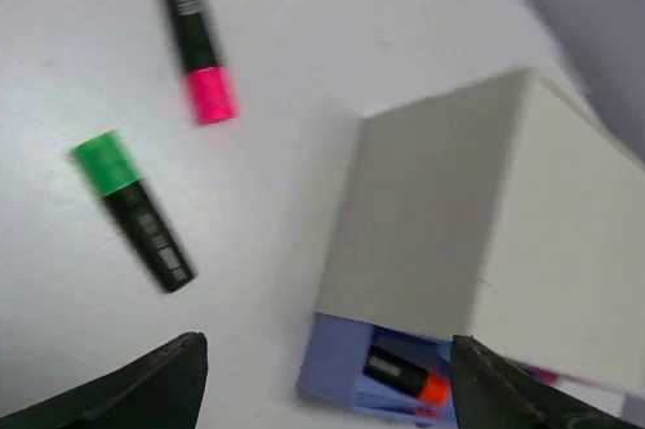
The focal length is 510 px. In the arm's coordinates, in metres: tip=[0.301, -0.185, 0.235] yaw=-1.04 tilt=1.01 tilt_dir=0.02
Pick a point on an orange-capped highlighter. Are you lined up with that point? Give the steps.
Orange-capped highlighter: at (386, 367)
Going straight down, the gripper lands at: (123, 298)
Error right in the image ≈ 0.200 m
Error up in the image ≈ -0.065 m
Image right, in the arm's axes = (cos(yaw), sin(yaw)) = (cos(-1.04), sin(-1.04)) = (0.506, -0.862)
Image up, in the arm's axes = (-sin(yaw), cos(yaw)) = (0.862, 0.506)
Move = error right · image right + error up · image up = 0.200 · (0.506, -0.862) + (-0.065) · (0.862, 0.506) = (0.045, -0.205) m
Target = tip + move = (0.301, -0.185) + (0.045, -0.205) = (0.346, -0.390) m
Distance to move = √(0.045² + (-0.205)²) = 0.210 m
Lined up (within 0.02 m)? 0.210 ≥ 0.02, so no
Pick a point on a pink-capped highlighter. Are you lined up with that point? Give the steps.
Pink-capped highlighter: at (208, 84)
Going straight down, the gripper lands at: (123, 298)
Error right in the image ≈ 0.050 m
Error up in the image ≈ 0.141 m
Image right, in the arm's axes = (cos(yaw), sin(yaw)) = (cos(-1.04), sin(-1.04)) = (0.506, -0.862)
Image up, in the arm's axes = (-sin(yaw), cos(yaw)) = (0.862, 0.506)
Move = error right · image right + error up · image up = 0.050 · (0.506, -0.862) + 0.141 · (0.862, 0.506) = (0.147, 0.028) m
Target = tip + move = (0.301, -0.185) + (0.147, 0.028) = (0.448, -0.157) m
Distance to move = √(0.147² + 0.028²) = 0.150 m
Lined up (within 0.02 m)? 0.150 ≥ 0.02, so no
